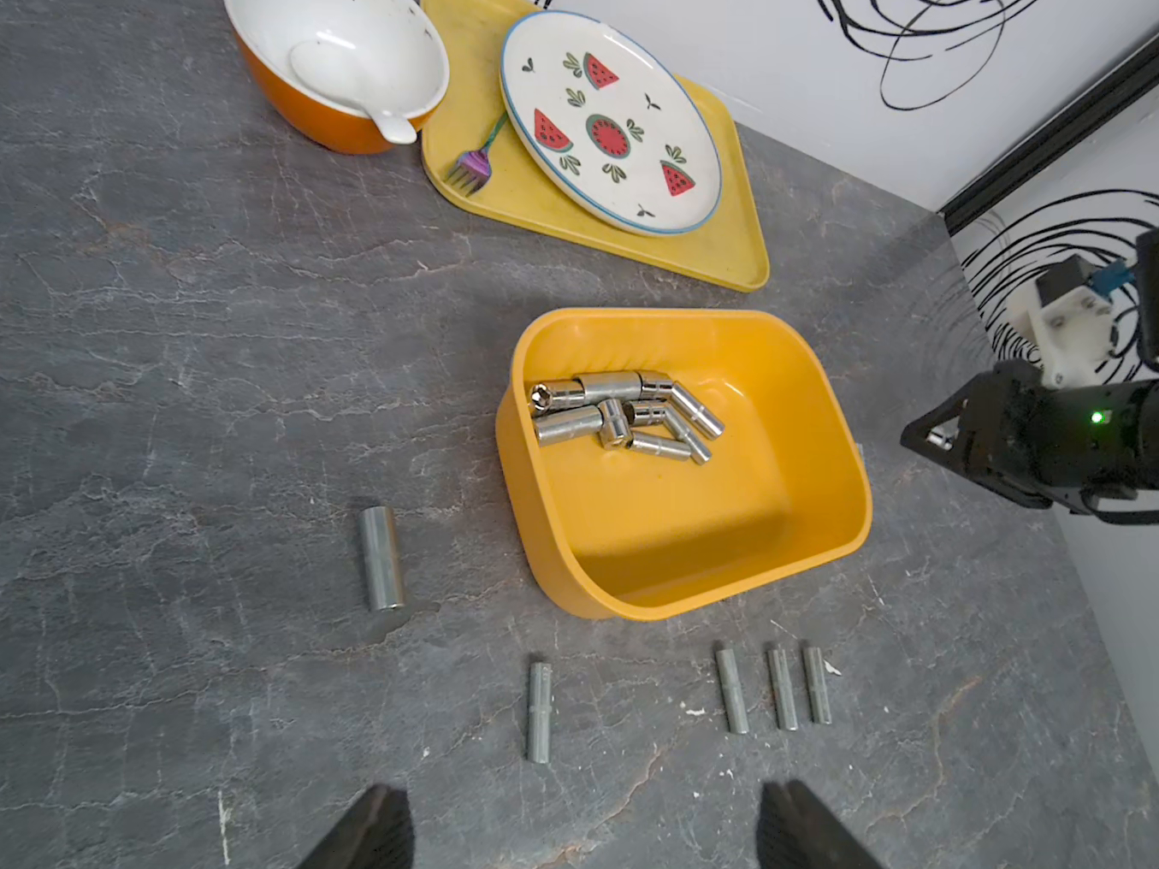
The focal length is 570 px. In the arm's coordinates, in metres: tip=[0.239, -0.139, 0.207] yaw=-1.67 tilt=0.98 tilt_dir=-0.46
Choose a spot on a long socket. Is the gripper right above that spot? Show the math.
Long socket: at (380, 548)
Where the gripper would land: (373, 774)
Offset right in the picture: about -0.012 m
Offset up in the picture: about 0.093 m
Picture right, in the arm's axes = (cos(yaw), sin(yaw)) = (cos(-1.67), sin(-1.67)) = (-0.099, -0.995)
Picture up, in the arm's axes = (-sin(yaw), cos(yaw)) = (0.995, -0.099)
Move = offset right * picture right + offset up * picture up = -0.012 * (-0.099, -0.995) + 0.093 * (0.995, -0.099) = (0.094, 0.003) m
Target = tip + move = (0.239, -0.139) + (0.094, 0.003) = (0.333, -0.136) m
Distance to move = sqrt(0.094^2 + 0.003^2) = 0.094 m
Lined up (within 0.02 m)? 0.094 >= 0.02, so no
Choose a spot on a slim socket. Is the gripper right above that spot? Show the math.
Slim socket: at (682, 399)
Where the gripper would land: (373, 774)
Offset right in the picture: about 0.174 m
Offset up in the picture: about 0.220 m
Picture right, in the arm's axes = (cos(yaw), sin(yaw)) = (cos(-1.67), sin(-1.67)) = (-0.099, -0.995)
Picture up, in the arm's axes = (-sin(yaw), cos(yaw)) = (0.995, -0.099)
Move = offset right * picture right + offset up * picture up = 0.174 * (-0.099, -0.995) + 0.220 * (0.995, -0.099) = (0.202, -0.195) m
Target = tip + move = (0.239, -0.139) + (0.202, -0.195) = (0.441, -0.334) m
Distance to move = sqrt(0.202^2 + (-0.195)^2) = 0.281 m
Lined up (within 0.02 m)? 0.281 >= 0.02, so no
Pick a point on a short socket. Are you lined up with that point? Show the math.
Short socket: at (574, 423)
Where the gripper would land: (373, 774)
Offset right in the picture: about 0.090 m
Offset up in the picture: about 0.181 m
Picture right, in the arm's axes = (cos(yaw), sin(yaw)) = (cos(-1.67), sin(-1.67)) = (-0.099, -0.995)
Picture up, in the arm's axes = (-sin(yaw), cos(yaw)) = (0.995, -0.099)
Move = offset right * picture right + offset up * picture up = 0.090 * (-0.099, -0.995) + 0.181 * (0.995, -0.099) = (0.171, -0.107) m
Target = tip + move = (0.239, -0.139) + (0.171, -0.107) = (0.410, -0.246) m
Distance to move = sqrt(0.171^2 + (-0.107)^2) = 0.202 m
Lined up (within 0.02 m)? 0.202 >= 0.02, so no
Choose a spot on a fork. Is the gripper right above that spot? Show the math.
Fork: at (465, 178)
Where the gripper would land: (373, 774)
Offset right in the picture: about 0.010 m
Offset up in the picture: about 0.343 m
Picture right, in the arm's axes = (cos(yaw), sin(yaw)) = (cos(-1.67), sin(-1.67)) = (-0.099, -0.995)
Picture up, in the arm's axes = (-sin(yaw), cos(yaw)) = (0.995, -0.099)
Move = offset right * picture right + offset up * picture up = 0.010 * (-0.099, -0.995) + 0.343 * (0.995, -0.099) = (0.340, -0.044) m
Target = tip + move = (0.239, -0.139) + (0.340, -0.044) = (0.579, -0.183) m
Distance to move = sqrt(0.340^2 + (-0.044)^2) = 0.343 m
Lined up (within 0.02 m)? 0.343 >= 0.02, so no
